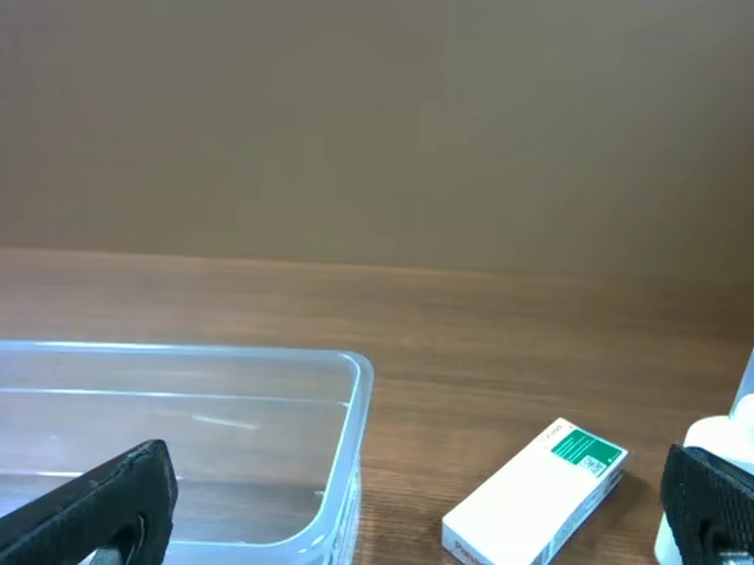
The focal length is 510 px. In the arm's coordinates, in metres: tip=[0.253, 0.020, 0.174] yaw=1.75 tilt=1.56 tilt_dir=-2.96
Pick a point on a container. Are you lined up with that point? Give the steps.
Container: at (47, 405)
Going straight down, the gripper lands: below the picture
Error right in the picture: about -0.244 m
Error up in the picture: about 0.184 m
Picture right, in the arm's axes = (cos(yaw), sin(yaw)) = (cos(1.75), sin(1.75)) = (-0.178, 0.984)
Picture up, in the arm's axes = (-sin(yaw), cos(yaw)) = (-0.984, -0.178)
Move = error right * picture right + error up * picture up = -0.244 * (-0.178, 0.984) + 0.184 * (-0.984, -0.178) = (-0.138, -0.273) m
Target = tip + move = (0.253, 0.020) + (-0.138, -0.273) = (0.115, -0.253) m
Distance to move = sqrt((-0.138)^2 + (-0.273)^2) = 0.306 m
Lined up (within 0.02 m)? 0.306 >= 0.02, so no
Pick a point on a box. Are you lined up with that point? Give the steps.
Box: at (516, 520)
Going straight down, the gripper lands: below the picture
Error right in the picture: about 0.047 m
Error up in the picture: about 0.124 m
Picture right, in the arm's axes = (cos(yaw), sin(yaw)) = (cos(1.75), sin(1.75)) = (-0.178, 0.984)
Picture up, in the arm's axes = (-sin(yaw), cos(yaw)) = (-0.984, -0.178)
Move = error right * picture right + error up * picture up = 0.047 * (-0.178, 0.984) + 0.124 * (-0.984, -0.178) = (-0.130, 0.024) m
Target = tip + move = (0.253, 0.020) + (-0.130, 0.024) = (0.123, 0.044) m
Distance to move = sqrt((-0.130)^2 + 0.024^2) = 0.132 m
Lined up (within 0.02 m)? 0.132 >= 0.02, so no
